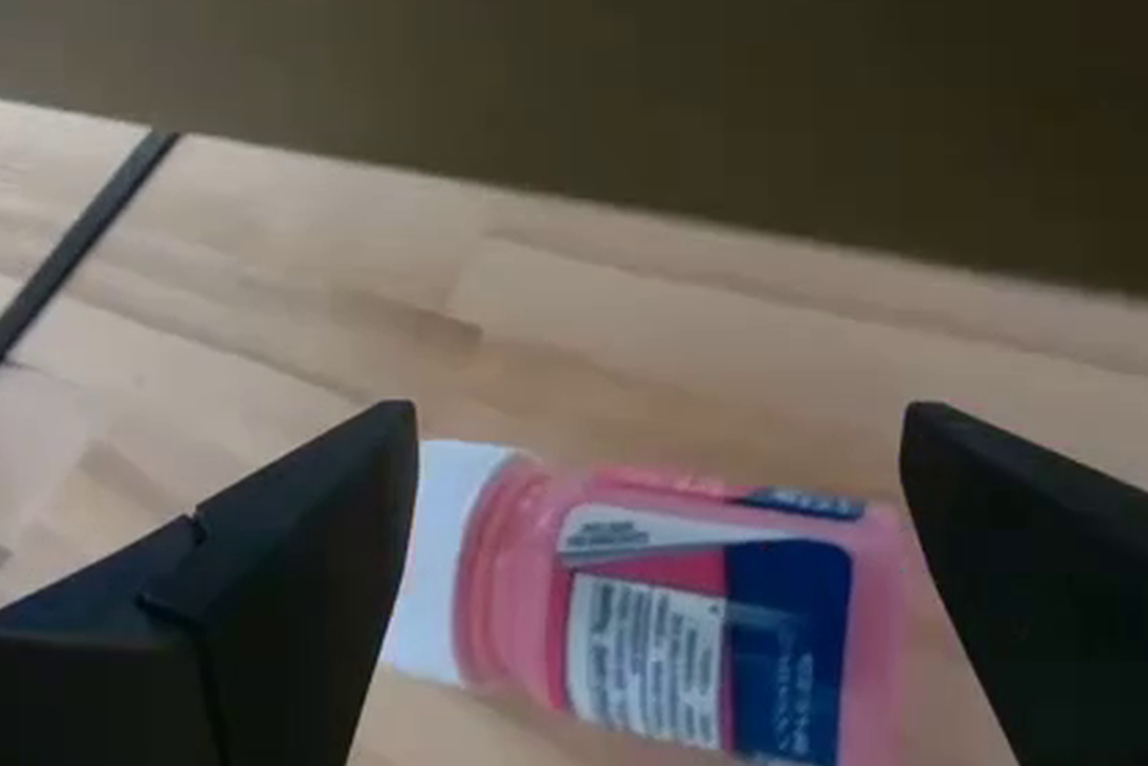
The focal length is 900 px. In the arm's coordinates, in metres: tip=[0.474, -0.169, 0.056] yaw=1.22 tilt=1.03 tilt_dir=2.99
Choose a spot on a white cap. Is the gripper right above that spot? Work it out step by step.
White cap: pixel (439, 563)
Spot straight below the gripper: (714, 515)
Error right in the image ≈ -0.044 m
Error up in the image ≈ -0.002 m
Image right, in the arm's axes = (cos(yaw), sin(yaw)) = (cos(1.22), sin(1.22)) = (0.344, 0.939)
Image up, in the arm's axes = (-sin(yaw), cos(yaw)) = (-0.939, 0.344)
Move = error right * image right + error up * image up = -0.044 * (0.344, 0.939) + (-0.002) * (-0.939, 0.344) = (-0.013, -0.042) m
Target = tip + move = (0.474, -0.169) + (-0.013, -0.042) = (0.461, -0.211) m
Length of the move = sqrt((-0.013)^2 + (-0.042)^2) = 0.044 m
Lined up (within 0.02 m)? 0.044 >= 0.02, so no
